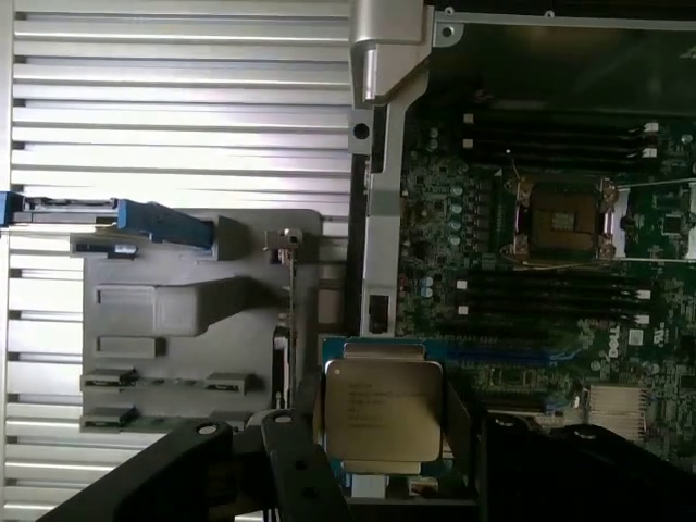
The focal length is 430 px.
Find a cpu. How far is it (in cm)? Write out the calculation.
Position in the image: (383, 411)
Edges: (383, 360), (383, 461)
Apparent size = 461 - 360 = 101 px
Physical size ≈ 3.3 cm
Distance from the camera = focal length * physical size / apparent size = 430 * 3.3 / 101 = 14.0 cm
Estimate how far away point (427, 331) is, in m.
0.37
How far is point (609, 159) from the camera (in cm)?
35.8
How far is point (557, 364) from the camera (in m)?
0.36
